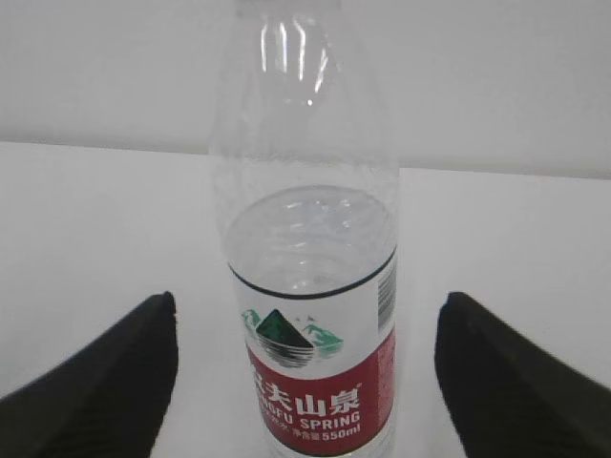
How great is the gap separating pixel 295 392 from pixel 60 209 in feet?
1.17

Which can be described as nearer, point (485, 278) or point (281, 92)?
point (485, 278)

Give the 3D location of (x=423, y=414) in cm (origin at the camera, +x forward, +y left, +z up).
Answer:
(24.1, -5.9, -10.4)

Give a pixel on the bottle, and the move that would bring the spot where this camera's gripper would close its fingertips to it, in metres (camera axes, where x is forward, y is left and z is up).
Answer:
[310, 286], offset (0.023, -0.002, 0.002)

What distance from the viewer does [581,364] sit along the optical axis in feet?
0.84

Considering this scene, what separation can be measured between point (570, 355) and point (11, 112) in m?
0.60

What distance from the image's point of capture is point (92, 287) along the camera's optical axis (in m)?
0.34

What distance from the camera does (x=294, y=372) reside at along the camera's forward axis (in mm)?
166

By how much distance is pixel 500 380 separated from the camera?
0.09 m

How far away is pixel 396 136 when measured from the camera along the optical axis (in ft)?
1.45

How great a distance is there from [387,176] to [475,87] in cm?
10.7

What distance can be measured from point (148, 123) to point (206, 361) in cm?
31.6

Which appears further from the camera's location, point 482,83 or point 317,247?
point 482,83

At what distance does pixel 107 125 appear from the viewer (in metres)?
0.53

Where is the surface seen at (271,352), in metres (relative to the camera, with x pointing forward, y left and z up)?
(0.165, 0.013, -0.050)

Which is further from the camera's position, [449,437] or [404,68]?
[404,68]

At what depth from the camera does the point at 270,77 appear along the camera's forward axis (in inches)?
17.34

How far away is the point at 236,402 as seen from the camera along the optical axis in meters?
0.26
